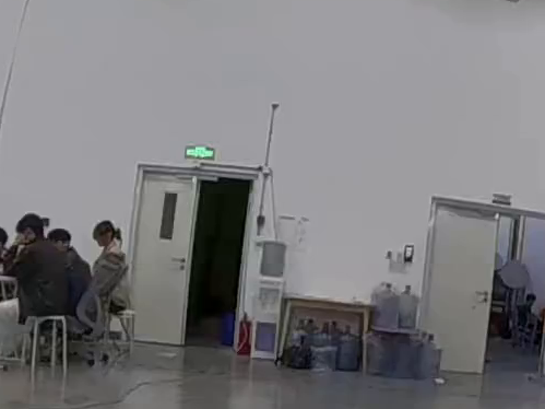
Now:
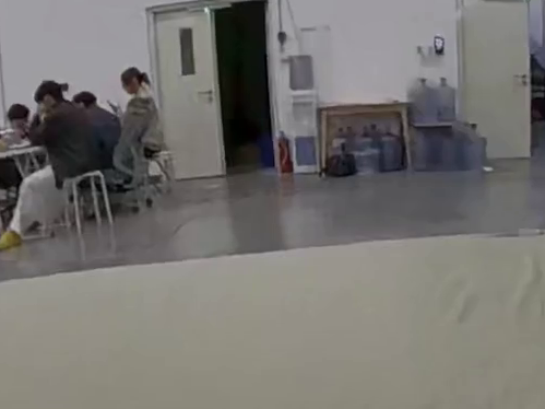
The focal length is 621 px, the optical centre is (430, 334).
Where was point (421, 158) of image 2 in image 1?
[376, 361]
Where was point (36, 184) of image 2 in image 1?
[0, 313]
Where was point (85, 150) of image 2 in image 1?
[53, 292]
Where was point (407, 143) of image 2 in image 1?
[365, 346]
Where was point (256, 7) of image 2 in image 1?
[241, 186]
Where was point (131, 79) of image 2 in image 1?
[105, 232]
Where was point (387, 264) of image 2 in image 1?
out of view
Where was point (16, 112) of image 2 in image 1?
out of view
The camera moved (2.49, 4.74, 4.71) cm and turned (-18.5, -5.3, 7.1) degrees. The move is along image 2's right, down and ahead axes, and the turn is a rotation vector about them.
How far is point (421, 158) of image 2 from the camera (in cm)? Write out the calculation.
In image 1: (376, 361)
Lens distortion: small
Corrected for the turn = (376, 361) rotated by (18.5, 5.3, -7.1) degrees = (424, 160)
Shift in x = 424 - 421 = 3 px, too small to triangulate
Depth ≈ 640.4 cm
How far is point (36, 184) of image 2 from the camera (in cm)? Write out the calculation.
In image 1: (0, 313)
Lens distortion: too large to triangulate
Depth ≈ 402.5 cm
